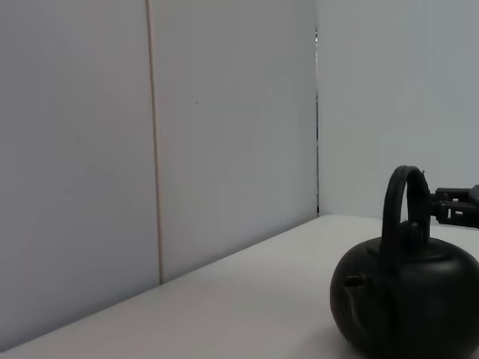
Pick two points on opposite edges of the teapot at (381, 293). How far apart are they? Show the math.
Physical size: about 11.7 cm
Opposite edges: (335, 323), (457, 246)
Size in the image = sqrt((457 - 335)^2 + (323 - 246)^2) = 144 px
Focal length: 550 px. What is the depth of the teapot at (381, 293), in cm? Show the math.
Depth = focal length * physical size / size in the image = 550 * 11.7 / 144 = 44.7 cm
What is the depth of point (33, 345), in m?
0.50
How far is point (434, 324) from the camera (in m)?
0.41
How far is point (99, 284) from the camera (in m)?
0.58
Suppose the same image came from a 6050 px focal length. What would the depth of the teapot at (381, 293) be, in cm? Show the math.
Depth = focal length * physical size / size in the image = 6050 * 11.7 / 144 = 491.6 cm
